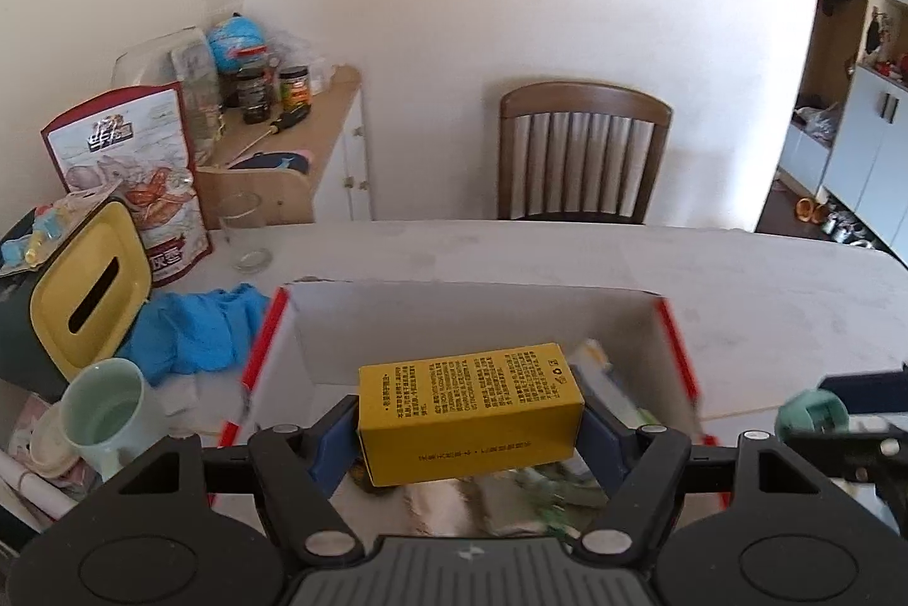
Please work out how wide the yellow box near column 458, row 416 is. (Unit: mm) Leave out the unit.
37

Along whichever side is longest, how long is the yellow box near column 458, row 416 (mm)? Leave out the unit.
64

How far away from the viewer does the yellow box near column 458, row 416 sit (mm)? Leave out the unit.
129

